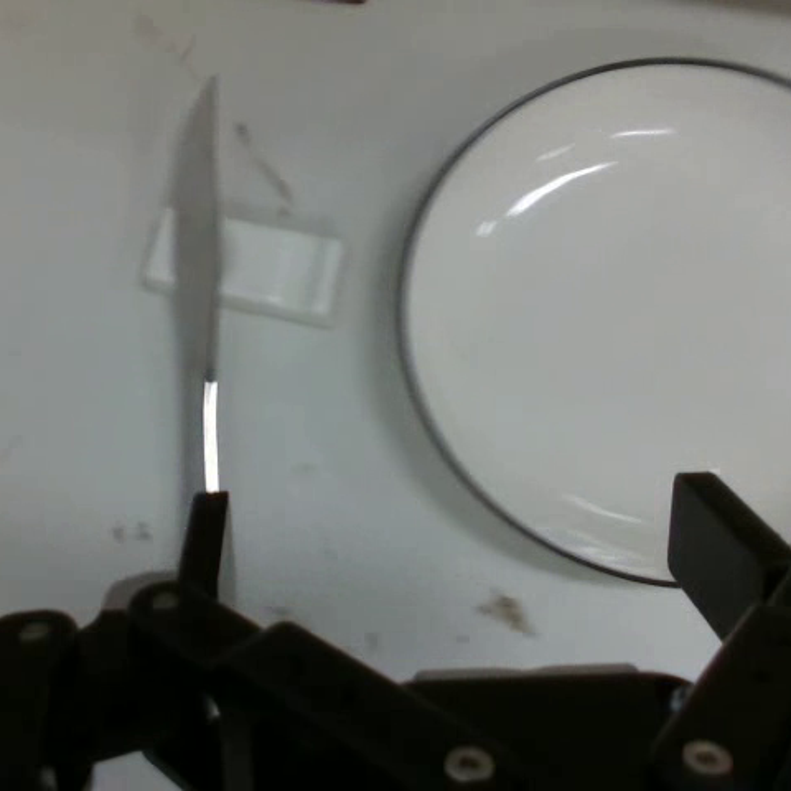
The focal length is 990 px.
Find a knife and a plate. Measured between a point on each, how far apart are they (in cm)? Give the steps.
Knife: pixel (200, 322), depth ≈ 38.8 cm
Plate: pixel (615, 315), depth ≈ 36.2 cm
Offset across the image ≈ 15.2 cm
Depth offset = 38.8 - 36.2 = 2.6 cm
Straight-line distance = √(offset across the image² + depth offset²) = √(15.2² + 2.6²) = 15.4 cm
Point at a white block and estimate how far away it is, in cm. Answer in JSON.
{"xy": [261, 272], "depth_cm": 37.4}
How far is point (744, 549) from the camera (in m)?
0.151
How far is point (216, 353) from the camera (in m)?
0.385
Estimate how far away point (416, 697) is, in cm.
10.2
